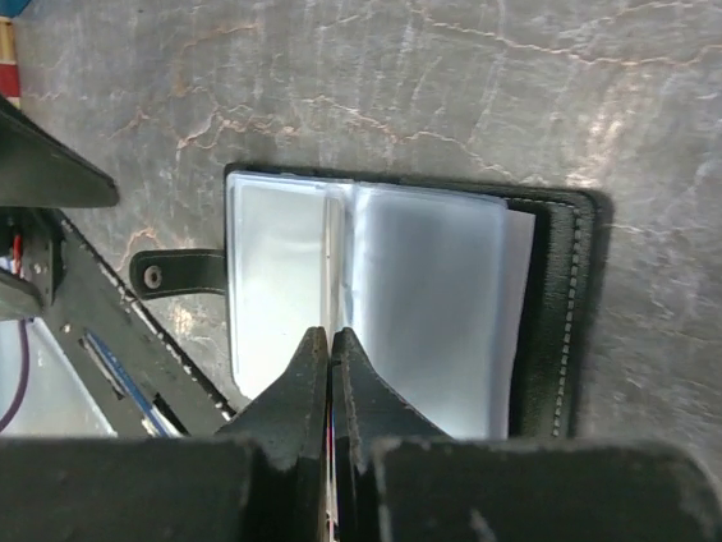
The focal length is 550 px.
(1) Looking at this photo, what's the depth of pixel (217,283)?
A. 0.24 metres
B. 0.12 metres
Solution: A
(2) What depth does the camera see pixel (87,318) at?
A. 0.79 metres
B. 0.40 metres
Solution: B
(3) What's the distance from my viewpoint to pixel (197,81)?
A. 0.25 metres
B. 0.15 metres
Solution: A
